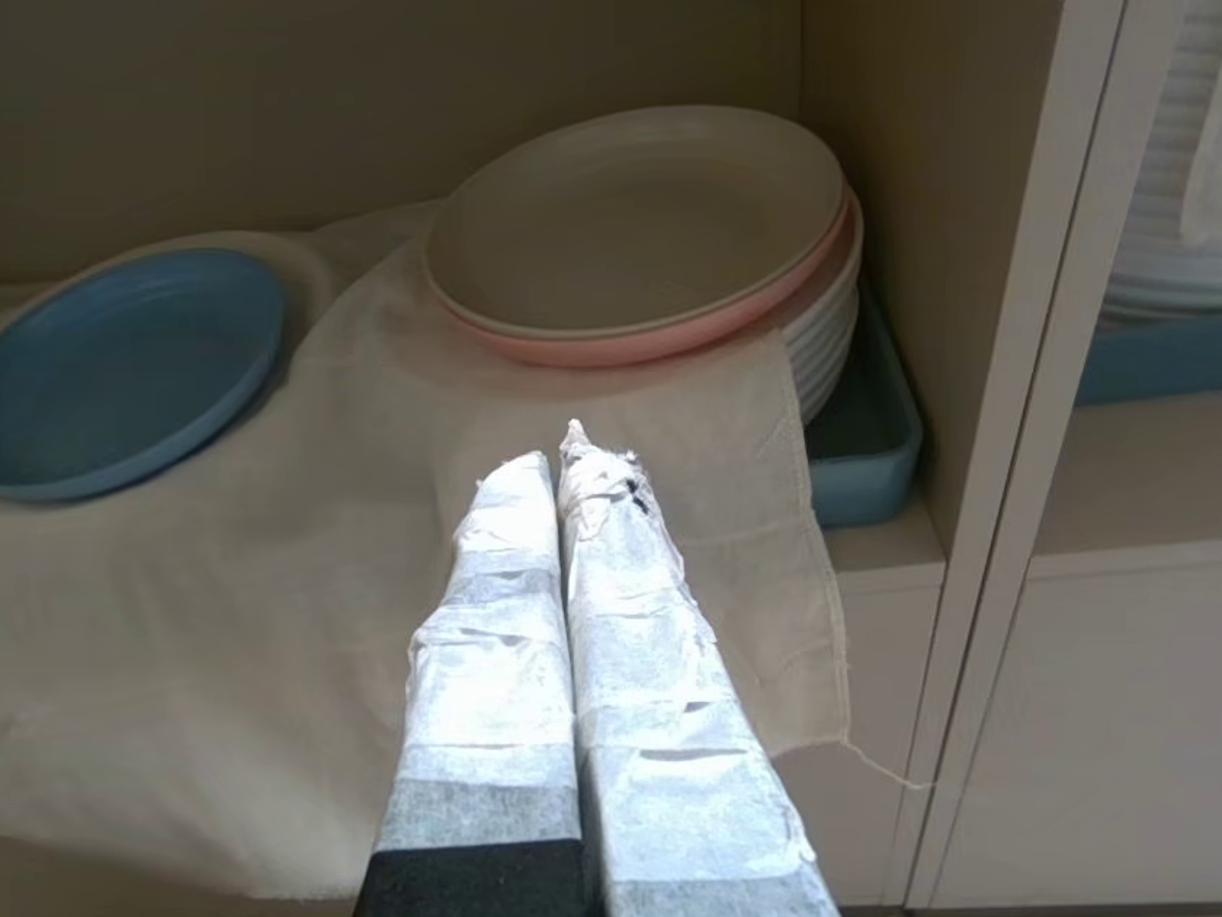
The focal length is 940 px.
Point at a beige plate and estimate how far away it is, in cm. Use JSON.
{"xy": [635, 221], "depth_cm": 47.8}
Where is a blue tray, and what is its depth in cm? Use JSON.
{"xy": [868, 435], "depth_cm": 41.1}
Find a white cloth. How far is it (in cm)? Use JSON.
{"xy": [128, 638], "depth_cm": 45.9}
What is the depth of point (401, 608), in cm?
42.7
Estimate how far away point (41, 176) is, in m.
0.657
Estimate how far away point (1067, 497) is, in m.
0.402
